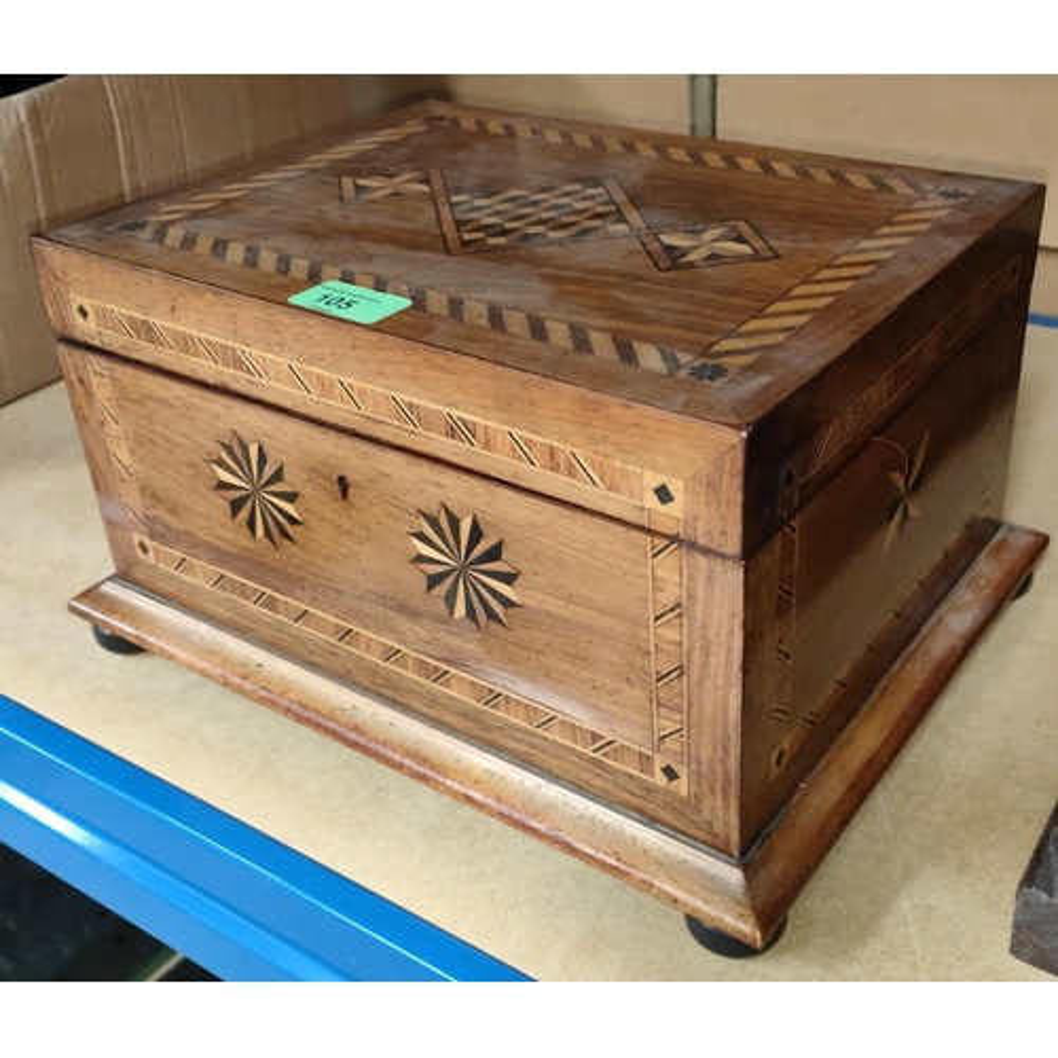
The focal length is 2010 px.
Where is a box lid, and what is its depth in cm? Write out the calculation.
Position in the image: (597, 274)
Endpoints: (39, 248), (1020, 282)
Span in the image = √((1020 - 39)² + (282 - 248)²) = 982 px
Actual span ≈ 32.0 cm
Distance from the camera = focal length · actual span / span in the image = 2010 · 32.0 / 982 = 65.5 cm
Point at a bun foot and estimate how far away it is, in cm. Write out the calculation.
Position in the image: (728, 942)
Endpoints: (690, 934), (775, 944)
Span in the image = √((775 - 690)² + (944 - 934)²) = 86 px
Actual span ≈ 2.6 cm
Distance from the camera = focal length · actual span / span in the image = 2010 · 2.6 / 86 = 60.8 cm
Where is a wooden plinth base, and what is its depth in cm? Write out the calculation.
Position in the image: (578, 813)
Endpoints: (79, 610), (883, 762)
Span in the image = √((883 - 79)² + (762 - 610)²) = 818 px
Actual span ≈ 26.8 cm
Distance from the camera = focal length · actual span / span in the image = 2010 · 26.8 / 818 = 65.9 cm
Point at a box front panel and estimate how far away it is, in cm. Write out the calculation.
Position in the image: (409, 582)
Endpoints: (73, 386), (682, 716)
Span in the image = √((682 - 73)² + (716 - 386)²) = 693 px
Actual span ≈ 22.3 cm
Distance from the camera = focal length · actual span / span in the image = 2010 · 22.3 / 693 = 64.7 cm
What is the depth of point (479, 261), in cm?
65.3
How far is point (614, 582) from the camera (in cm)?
59.6
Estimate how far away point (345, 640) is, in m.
0.682
